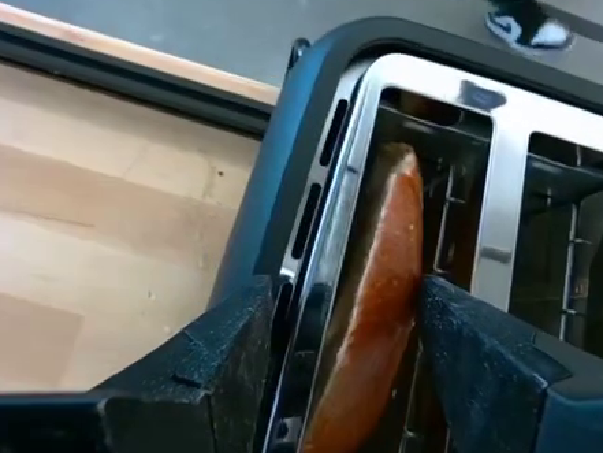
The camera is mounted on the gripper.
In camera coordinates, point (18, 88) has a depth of 31 centimetres.
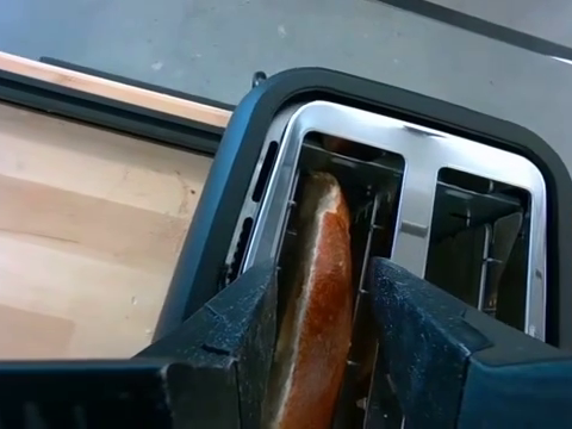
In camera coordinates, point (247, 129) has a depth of 13 centimetres.
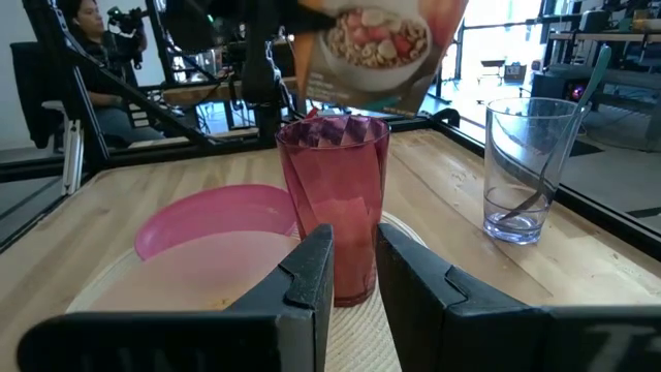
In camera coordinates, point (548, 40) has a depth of 366 centimetres.
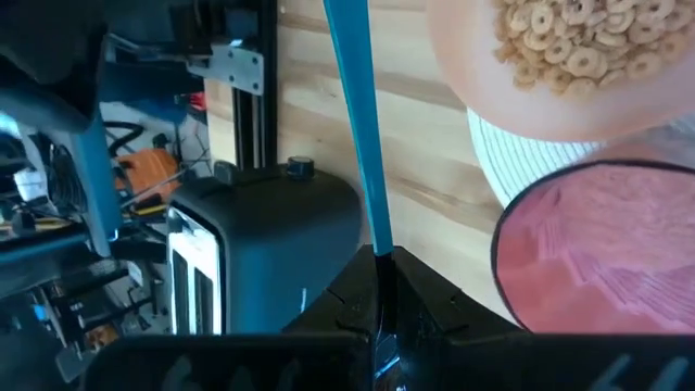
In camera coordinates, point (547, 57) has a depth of 22 centimetres.
